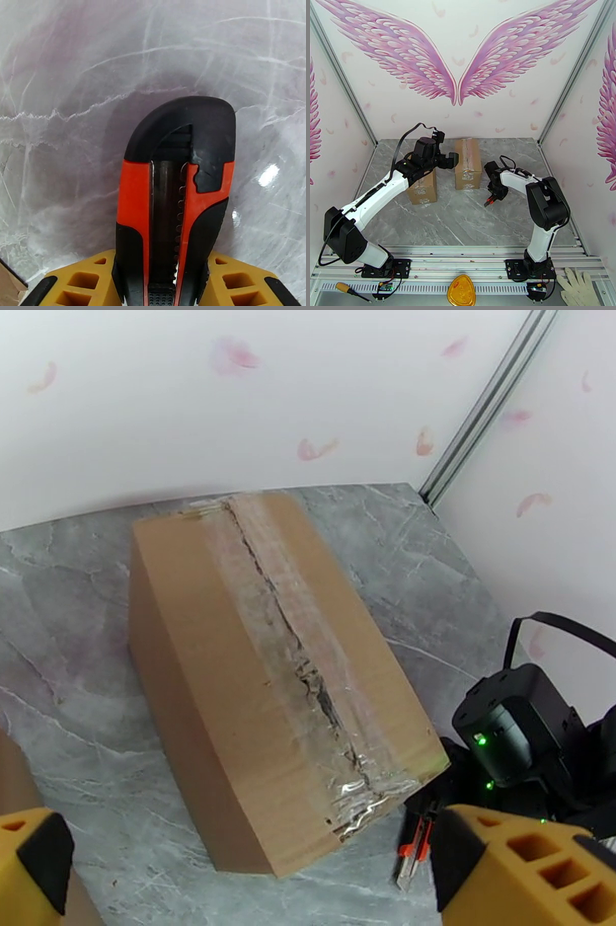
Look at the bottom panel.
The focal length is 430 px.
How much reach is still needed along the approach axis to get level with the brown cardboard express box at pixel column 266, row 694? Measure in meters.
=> Around 0.127 metres.
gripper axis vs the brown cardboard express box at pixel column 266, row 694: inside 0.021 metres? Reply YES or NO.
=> NO.
